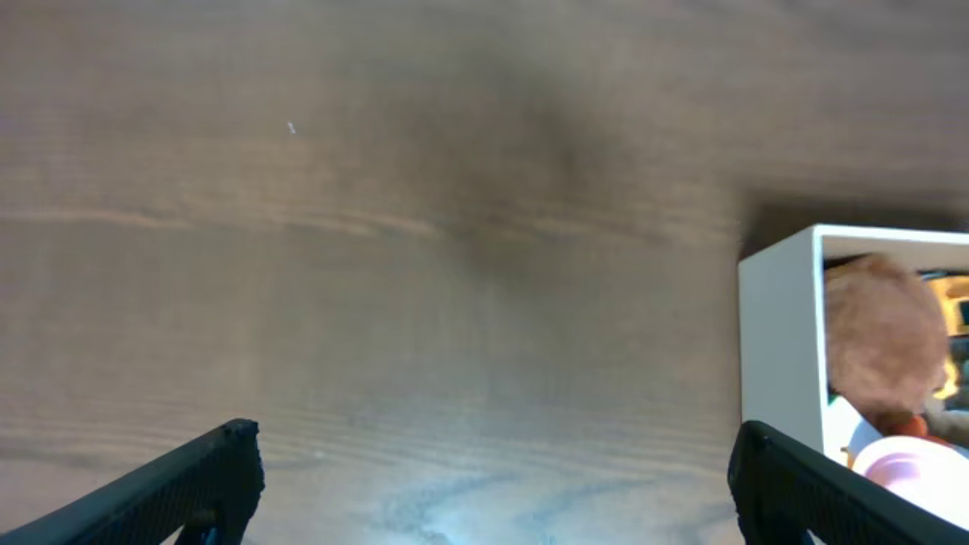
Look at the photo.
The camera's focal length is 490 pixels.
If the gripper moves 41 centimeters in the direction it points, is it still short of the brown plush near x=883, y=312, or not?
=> nope
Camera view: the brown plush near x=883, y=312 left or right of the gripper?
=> right
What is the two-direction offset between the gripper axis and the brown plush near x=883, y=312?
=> 24.7 centimeters to the right / 8.3 centimeters down
